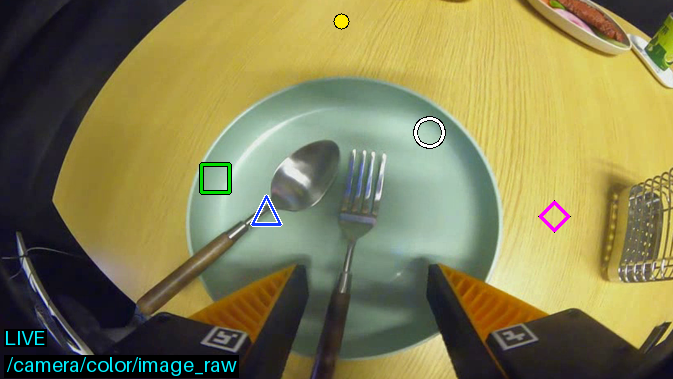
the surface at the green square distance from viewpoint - 18 cm
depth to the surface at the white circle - 17 cm
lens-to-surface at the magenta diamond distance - 15 cm
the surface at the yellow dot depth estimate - 24 cm
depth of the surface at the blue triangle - 18 cm
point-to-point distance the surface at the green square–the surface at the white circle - 16 cm
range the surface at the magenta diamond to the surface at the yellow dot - 30 cm
